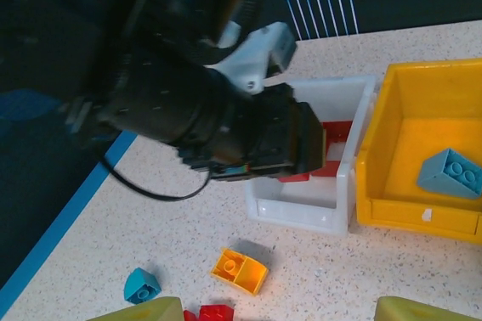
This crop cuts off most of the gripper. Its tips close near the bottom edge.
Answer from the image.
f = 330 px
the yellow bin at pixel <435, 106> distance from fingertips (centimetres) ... 36.9
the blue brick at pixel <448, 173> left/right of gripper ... right
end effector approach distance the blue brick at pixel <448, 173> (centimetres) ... 23.0
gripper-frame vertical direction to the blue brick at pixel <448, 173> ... down
